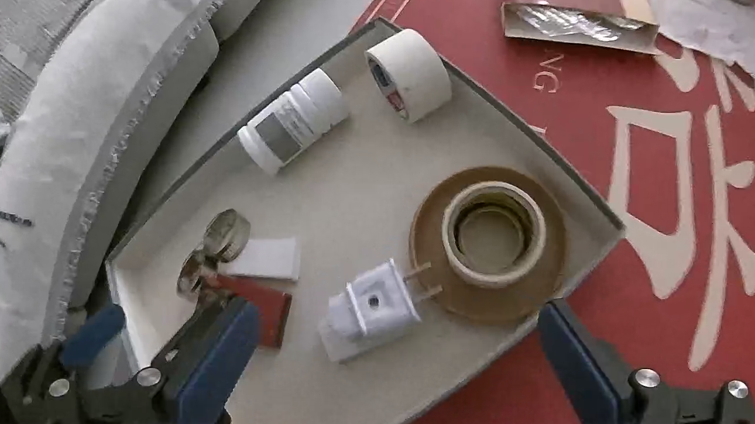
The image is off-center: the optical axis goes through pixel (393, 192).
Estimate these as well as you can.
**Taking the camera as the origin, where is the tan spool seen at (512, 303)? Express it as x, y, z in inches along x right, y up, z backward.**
(2.2, -2.0, -6.5)

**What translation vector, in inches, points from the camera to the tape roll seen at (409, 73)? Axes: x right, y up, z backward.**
(0.2, 2.7, -7.4)

